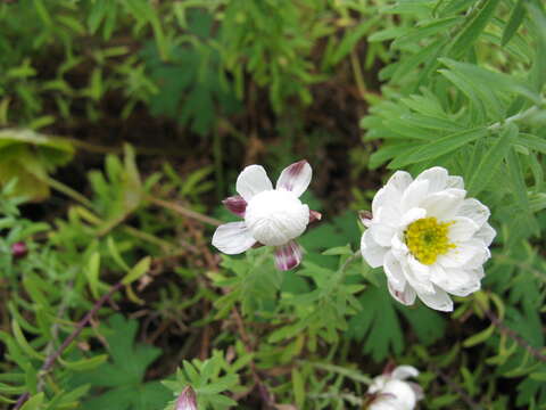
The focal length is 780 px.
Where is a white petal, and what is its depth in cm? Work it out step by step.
Location: (457, 280)
Opposite edges: (431, 277), (479, 283)
Size in the image = sqrt((479 - 431)**2 + (283 - 277)**2) = 48 px
Actual size ~ 1.0 cm
Distance = focal length * actual size / size in the image = 780 * 1.0 / 48 = 16.2 cm
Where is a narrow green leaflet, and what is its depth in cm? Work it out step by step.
Location: (438, 147)
Opposite edges: (389, 165), (487, 130)
Size in the image = sqrt((487 - 389)**2 + (165 - 130)**2) = 104 px
Actual size ~ 2.2 cm
Distance = focal length * actual size / size in the image = 780 * 2.2 / 104 = 16.5 cm
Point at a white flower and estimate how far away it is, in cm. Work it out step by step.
Location: (428, 238)
Opposite edges: (402, 171), (452, 310)
Size in the image = sqrt((452 - 402)**2 + (310 - 171)**2) = 148 px
Actual size ~ 3.1 cm
Distance = focal length * actual size / size in the image = 780 * 3.1 / 148 = 16.3 cm
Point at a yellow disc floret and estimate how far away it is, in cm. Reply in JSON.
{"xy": [428, 239], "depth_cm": 17.3}
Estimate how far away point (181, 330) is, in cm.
25.5
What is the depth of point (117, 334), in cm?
23.5
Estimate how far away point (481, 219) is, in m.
0.166
